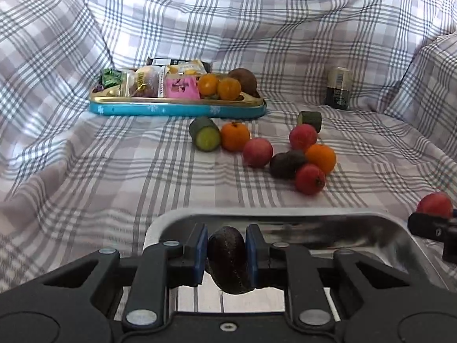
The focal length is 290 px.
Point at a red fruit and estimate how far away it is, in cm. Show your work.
Position in the image: (310, 178)
Edge pixels: (298, 169), (320, 191)
Size in the image = √((320 - 298)² + (191 - 169)²) = 31 px
Actual size ≈ 3.5 cm
Depth = focal length × actual size / size in the image = 290 × 3.5 / 31 = 32.7 cm
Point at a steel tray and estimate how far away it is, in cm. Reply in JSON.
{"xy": [374, 233], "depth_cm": 27.3}
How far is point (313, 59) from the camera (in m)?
0.628
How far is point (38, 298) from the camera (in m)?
0.058
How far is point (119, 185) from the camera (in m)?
0.291
